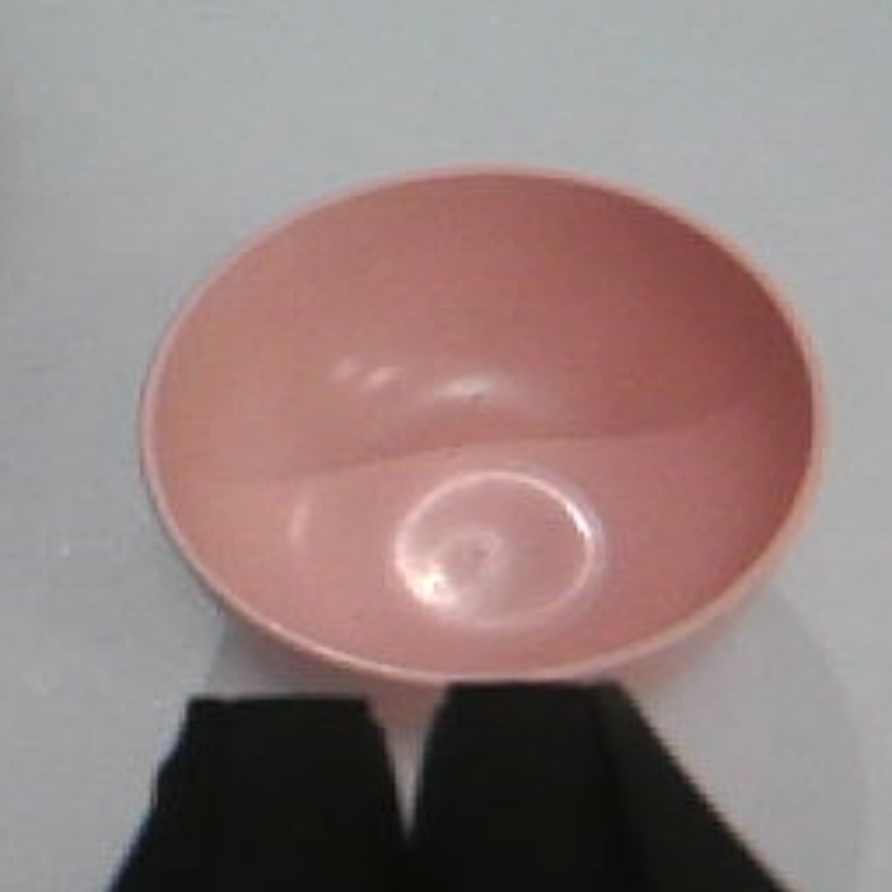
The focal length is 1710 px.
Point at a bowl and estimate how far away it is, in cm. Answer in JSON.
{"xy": [484, 425], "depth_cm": 40.5}
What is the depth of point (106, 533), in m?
0.406
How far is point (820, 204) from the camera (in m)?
0.462
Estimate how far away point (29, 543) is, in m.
0.406
